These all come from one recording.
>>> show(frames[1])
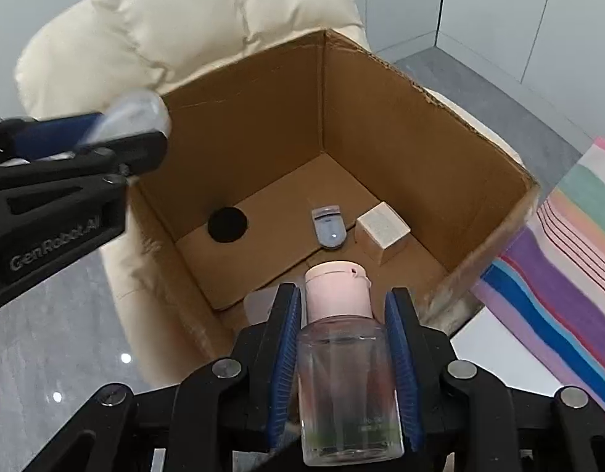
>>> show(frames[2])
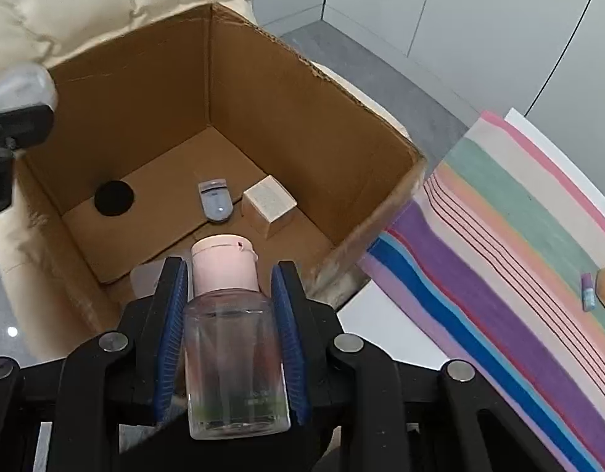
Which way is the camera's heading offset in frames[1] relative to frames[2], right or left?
Left.
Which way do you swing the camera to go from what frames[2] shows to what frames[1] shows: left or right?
Left.
